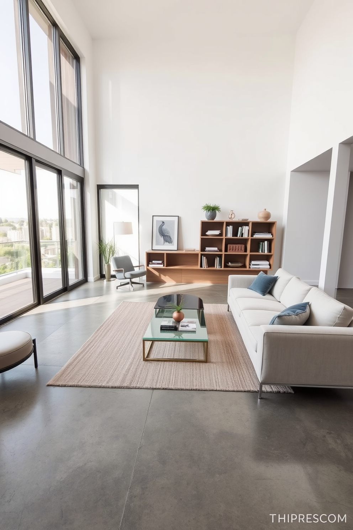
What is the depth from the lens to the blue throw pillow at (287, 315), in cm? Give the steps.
Edges: (273, 316), (309, 316)
Physical span across the line of sight ≈ 33.5 cm
Span in the image = 309 − 273 = 36 px
Focal length ≈ 280 px
Depth = focal length × physical span ÷ span in the image = 280 × 33.5 ÷ 36 = 260.6 cm
